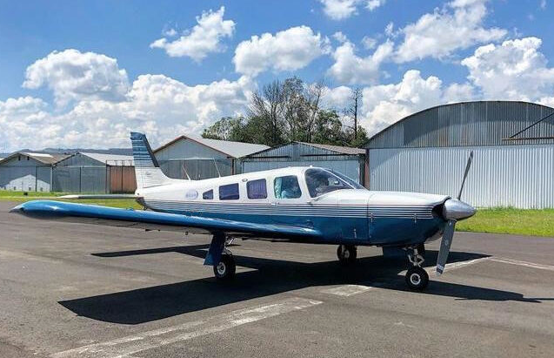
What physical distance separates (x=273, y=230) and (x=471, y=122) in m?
25.6

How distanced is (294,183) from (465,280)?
12.3 ft

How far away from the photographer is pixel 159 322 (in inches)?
267

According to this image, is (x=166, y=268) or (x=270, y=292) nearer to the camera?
(x=270, y=292)

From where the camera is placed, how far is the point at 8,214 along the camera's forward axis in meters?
27.4

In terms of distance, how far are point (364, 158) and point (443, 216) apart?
27.7 m

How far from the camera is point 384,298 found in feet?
27.7

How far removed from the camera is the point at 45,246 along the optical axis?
14.4 metres

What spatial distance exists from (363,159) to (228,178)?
82.8 ft

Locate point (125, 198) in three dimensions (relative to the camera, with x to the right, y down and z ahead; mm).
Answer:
(-4170, 528, 14169)

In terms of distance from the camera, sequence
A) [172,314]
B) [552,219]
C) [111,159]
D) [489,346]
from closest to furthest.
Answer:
[552,219] → [489,346] → [172,314] → [111,159]

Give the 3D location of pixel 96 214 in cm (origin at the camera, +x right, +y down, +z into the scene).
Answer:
(-265, 52, 755)

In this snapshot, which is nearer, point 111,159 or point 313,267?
point 313,267

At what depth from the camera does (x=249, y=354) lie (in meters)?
5.59

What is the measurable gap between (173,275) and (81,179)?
175 feet

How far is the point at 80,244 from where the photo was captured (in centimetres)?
1521

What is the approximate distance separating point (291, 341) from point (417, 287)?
3.68 m

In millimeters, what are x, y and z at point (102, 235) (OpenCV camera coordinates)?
(-6013, 1945, 17630)

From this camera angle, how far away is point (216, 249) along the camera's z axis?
9591 mm

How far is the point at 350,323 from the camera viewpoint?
22.5 ft

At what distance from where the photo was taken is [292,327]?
6669 mm

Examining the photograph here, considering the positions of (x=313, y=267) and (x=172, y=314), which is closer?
(x=172, y=314)

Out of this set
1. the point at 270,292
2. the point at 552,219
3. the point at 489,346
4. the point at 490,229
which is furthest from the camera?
the point at 490,229
